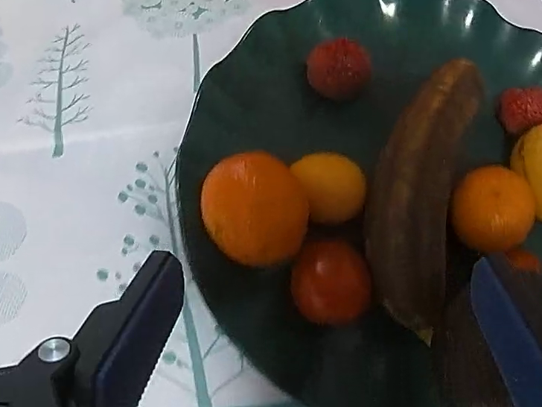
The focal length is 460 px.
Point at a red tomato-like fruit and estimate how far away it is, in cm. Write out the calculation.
Pixel: (330, 282)
Edges: (331, 240), (331, 326)
Apparent size = 326 - 240 = 86 px
Real size ≈ 3.5 cm
Distance = focal length * real size / apparent size = 460 * 3.5 / 86 = 18.7 cm
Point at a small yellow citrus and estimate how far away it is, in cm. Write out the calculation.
Pixel: (329, 188)
Edges: (319, 152), (347, 221)
Apparent size = sqrt((347 - 319)^2 + (221 - 152)^2) = 74 px
Real size ≈ 3.2 cm
Distance = focal length * real size / apparent size = 460 * 3.2 / 74 = 19.9 cm
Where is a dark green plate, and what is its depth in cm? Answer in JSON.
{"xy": [398, 15], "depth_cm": 26.1}
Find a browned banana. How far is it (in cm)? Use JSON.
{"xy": [421, 201], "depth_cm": 18.2}
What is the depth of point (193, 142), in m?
0.202
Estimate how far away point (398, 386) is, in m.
0.169
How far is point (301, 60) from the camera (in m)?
0.243
